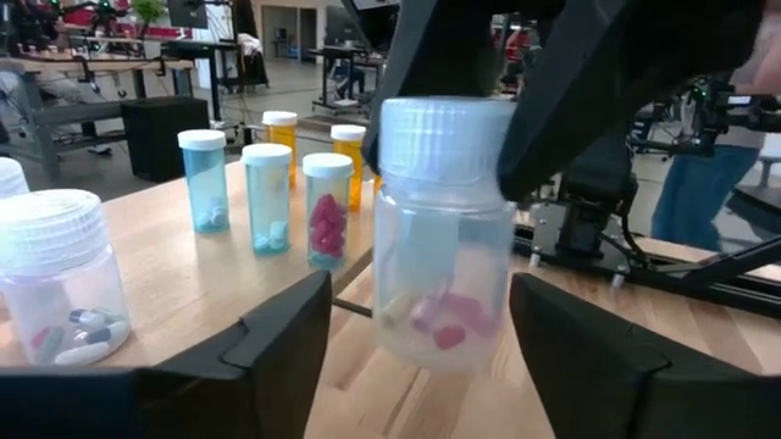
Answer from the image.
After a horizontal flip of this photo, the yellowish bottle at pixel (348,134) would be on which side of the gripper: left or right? right
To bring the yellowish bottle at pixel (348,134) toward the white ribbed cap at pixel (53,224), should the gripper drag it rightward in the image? no
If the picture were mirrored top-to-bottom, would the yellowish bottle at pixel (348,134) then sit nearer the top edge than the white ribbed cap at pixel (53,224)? no
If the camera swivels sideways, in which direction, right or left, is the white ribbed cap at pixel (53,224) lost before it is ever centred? right
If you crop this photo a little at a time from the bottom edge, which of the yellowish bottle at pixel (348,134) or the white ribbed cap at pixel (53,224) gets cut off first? the white ribbed cap
